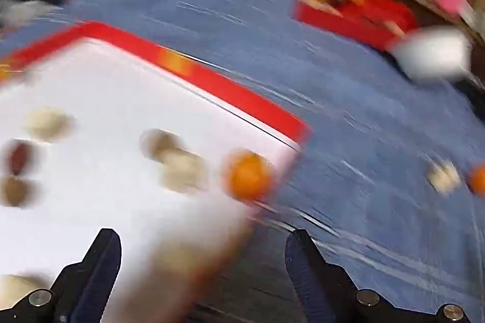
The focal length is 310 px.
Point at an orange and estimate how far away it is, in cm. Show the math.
Position in the image: (247, 179)
Opposite edges: (248, 151), (248, 200)
Size in the image = 200 - 151 = 49 px
Physical size ≈ 3.2 cm
Depth = focal length · physical size / size in the image = 310 · 3.2 / 49 = 20.2 cm
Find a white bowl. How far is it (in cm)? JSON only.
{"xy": [430, 53], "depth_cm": 32.7}
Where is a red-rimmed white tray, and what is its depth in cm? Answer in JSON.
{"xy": [121, 85], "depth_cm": 27.9}
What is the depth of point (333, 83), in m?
0.340
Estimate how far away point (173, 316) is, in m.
0.156
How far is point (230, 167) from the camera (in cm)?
20.4
